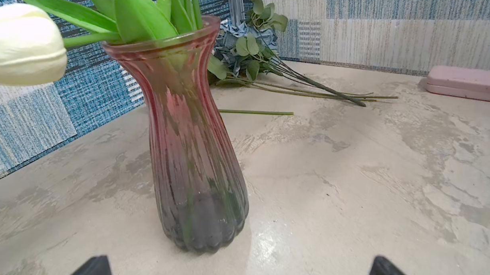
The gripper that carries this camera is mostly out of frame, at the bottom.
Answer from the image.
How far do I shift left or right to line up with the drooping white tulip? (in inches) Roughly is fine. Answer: 4 inches to the left
